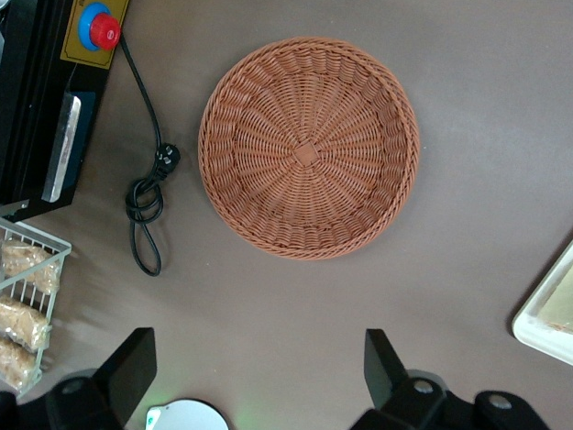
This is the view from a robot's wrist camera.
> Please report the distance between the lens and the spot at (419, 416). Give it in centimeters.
9.0 centimeters
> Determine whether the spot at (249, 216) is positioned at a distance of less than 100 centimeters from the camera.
yes
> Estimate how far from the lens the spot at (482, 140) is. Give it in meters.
0.489 meters
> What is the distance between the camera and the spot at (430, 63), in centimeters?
47.3 centimeters
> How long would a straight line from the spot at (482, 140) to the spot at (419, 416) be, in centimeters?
49.0 centimeters
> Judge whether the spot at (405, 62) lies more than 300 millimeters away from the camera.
yes
